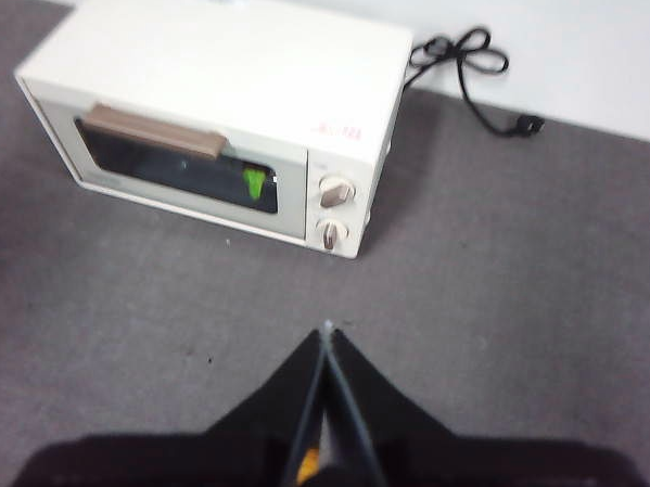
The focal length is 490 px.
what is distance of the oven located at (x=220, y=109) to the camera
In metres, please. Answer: Roughly 0.464 m.
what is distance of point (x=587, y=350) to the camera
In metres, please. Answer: Roughly 0.580 m.
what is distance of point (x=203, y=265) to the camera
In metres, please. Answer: Roughly 0.602 m.
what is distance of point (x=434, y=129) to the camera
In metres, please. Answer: Roughly 0.763 m.
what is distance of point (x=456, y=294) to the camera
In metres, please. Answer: Roughly 0.608 m.
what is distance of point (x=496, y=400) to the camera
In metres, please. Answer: Roughly 0.541 m.
